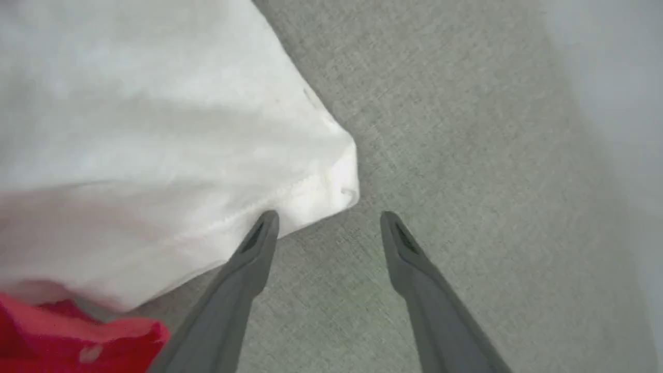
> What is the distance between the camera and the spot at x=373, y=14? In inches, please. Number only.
5.0
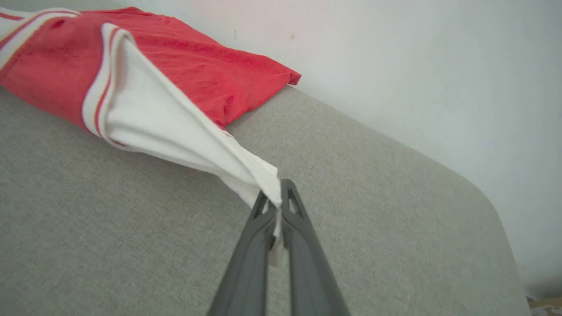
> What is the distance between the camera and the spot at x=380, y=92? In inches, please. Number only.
16.7
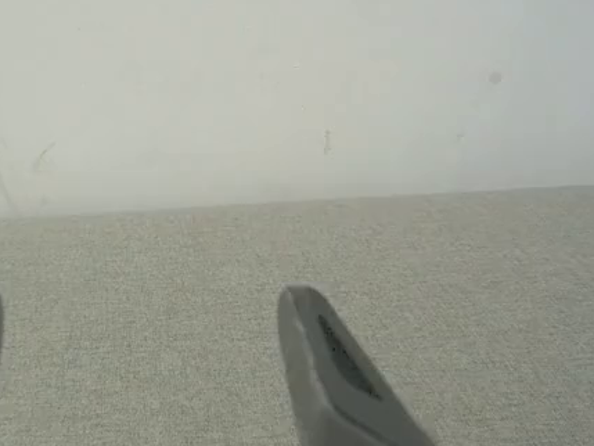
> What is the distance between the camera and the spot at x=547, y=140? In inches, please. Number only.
23.9
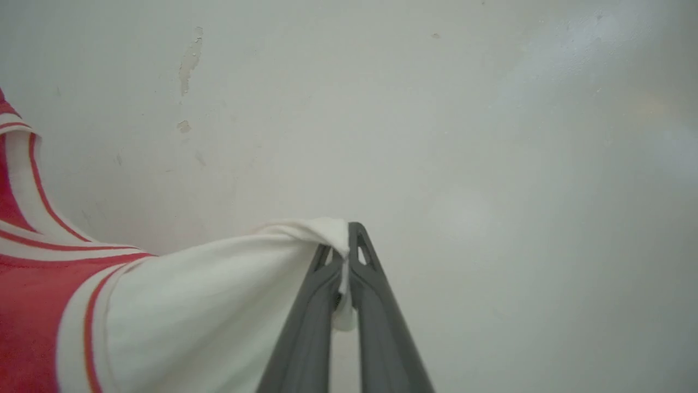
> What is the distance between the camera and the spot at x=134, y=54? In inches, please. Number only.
14.4
